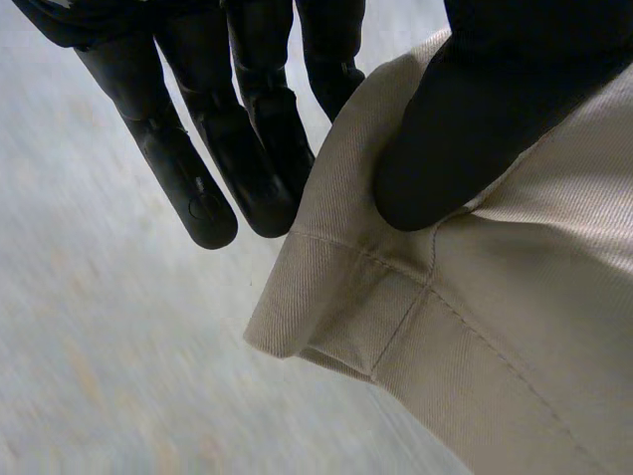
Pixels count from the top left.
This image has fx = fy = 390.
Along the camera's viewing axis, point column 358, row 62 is 89.0 cm out.
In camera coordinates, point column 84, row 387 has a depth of 54.5 cm.
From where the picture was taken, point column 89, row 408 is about 53.6 cm away.
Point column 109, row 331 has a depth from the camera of 57.9 cm.
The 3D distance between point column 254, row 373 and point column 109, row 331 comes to 22.5 cm.
